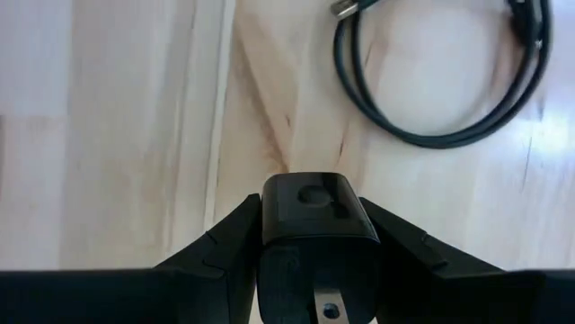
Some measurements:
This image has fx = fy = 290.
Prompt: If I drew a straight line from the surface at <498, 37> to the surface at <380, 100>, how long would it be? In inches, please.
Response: 4 inches

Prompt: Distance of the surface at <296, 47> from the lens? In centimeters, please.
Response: Somewhere near 19 centimeters.

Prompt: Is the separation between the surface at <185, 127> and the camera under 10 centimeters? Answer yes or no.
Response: no

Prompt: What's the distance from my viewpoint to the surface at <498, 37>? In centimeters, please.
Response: Roughly 21 centimeters from the viewpoint.

